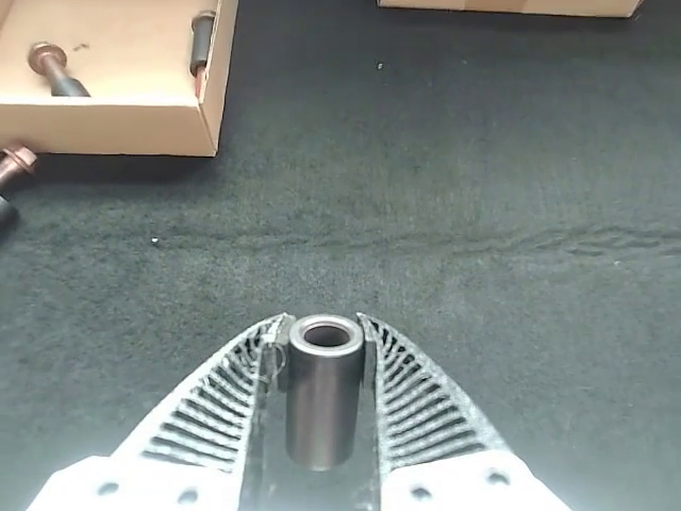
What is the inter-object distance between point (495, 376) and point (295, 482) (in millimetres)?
104

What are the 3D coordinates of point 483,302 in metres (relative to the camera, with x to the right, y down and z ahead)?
(0.068, 0.024, 0.250)

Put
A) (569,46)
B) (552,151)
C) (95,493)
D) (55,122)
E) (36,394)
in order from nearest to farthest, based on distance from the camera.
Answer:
(95,493)
(36,394)
(55,122)
(552,151)
(569,46)

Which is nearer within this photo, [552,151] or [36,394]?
[36,394]

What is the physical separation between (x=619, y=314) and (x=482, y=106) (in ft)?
0.509

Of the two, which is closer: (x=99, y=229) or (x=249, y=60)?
(x=99, y=229)

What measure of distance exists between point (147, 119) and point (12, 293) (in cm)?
11.0

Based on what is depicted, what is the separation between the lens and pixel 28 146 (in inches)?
10.47

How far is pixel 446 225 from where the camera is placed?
0.892 ft

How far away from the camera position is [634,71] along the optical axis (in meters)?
0.342

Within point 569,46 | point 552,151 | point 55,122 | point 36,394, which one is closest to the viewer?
point 36,394

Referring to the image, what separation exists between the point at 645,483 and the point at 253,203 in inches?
9.23

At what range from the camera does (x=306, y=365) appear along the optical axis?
116 mm

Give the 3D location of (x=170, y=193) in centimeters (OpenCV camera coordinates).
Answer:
(-10.3, -3.5, 27.2)

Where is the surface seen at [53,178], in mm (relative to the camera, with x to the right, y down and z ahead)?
(-170, -44, 272)

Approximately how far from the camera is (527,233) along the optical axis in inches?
10.70

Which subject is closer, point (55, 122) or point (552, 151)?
point (55, 122)

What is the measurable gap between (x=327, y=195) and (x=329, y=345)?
160 mm

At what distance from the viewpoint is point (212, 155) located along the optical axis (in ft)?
0.929

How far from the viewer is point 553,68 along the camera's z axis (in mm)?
339

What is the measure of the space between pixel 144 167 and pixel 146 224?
0.039 metres

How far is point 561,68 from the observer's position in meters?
0.339

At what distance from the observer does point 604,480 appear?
8.31 inches
